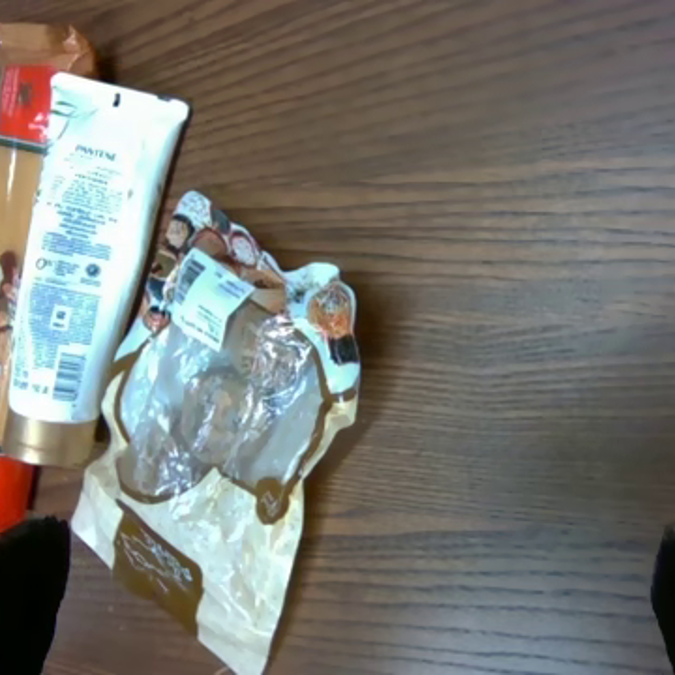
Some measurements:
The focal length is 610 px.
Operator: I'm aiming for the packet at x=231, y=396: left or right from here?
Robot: Going by the photo, left.
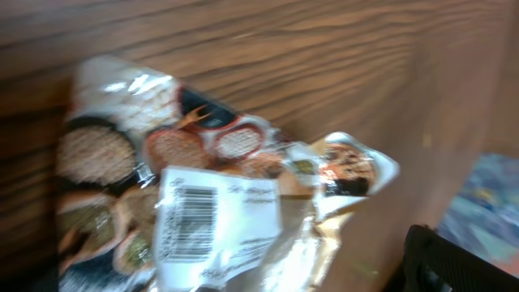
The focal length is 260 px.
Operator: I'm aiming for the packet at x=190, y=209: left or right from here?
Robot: Going by the photo, left.
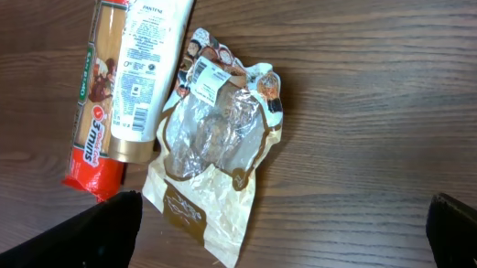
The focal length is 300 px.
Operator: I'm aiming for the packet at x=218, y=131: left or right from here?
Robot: Going by the photo, left.
